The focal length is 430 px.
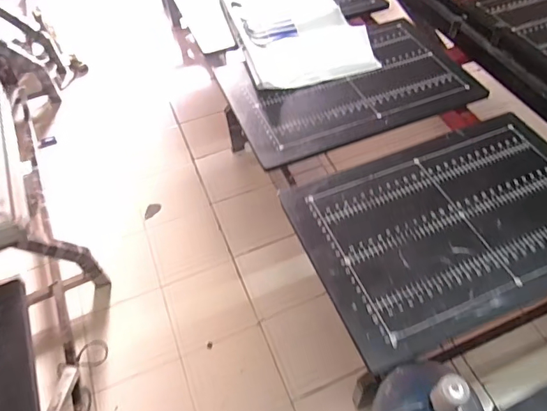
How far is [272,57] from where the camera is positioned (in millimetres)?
1185

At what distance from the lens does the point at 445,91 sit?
3.545ft

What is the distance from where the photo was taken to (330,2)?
1.401 m

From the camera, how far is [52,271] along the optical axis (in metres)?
1.818

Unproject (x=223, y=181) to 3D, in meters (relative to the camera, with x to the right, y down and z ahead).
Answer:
(-0.254, -0.125, 2.236)

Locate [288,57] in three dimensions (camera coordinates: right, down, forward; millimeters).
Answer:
(44, -410, 1196)

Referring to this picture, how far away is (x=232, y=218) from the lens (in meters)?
2.065

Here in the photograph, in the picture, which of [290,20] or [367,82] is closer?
[367,82]

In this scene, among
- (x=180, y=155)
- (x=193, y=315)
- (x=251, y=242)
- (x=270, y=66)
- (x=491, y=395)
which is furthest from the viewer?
(x=180, y=155)

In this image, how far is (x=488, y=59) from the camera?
1172 mm

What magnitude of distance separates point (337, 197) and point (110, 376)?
48.06 inches

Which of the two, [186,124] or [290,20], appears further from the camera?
[186,124]

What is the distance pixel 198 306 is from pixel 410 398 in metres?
0.939

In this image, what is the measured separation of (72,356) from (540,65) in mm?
1738

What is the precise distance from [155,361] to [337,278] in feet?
3.744

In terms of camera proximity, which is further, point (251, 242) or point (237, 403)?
point (251, 242)

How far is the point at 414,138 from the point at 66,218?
5.944 feet

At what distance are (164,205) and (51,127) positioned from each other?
1.052 meters

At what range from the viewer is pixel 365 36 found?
1268 millimetres

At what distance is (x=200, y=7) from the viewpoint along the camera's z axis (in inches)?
55.76

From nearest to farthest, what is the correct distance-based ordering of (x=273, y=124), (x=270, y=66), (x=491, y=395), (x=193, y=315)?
(x=273, y=124)
(x=270, y=66)
(x=491, y=395)
(x=193, y=315)

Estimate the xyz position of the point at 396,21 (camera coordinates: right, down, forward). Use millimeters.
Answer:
(389, -583, 1351)

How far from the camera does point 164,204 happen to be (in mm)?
2142
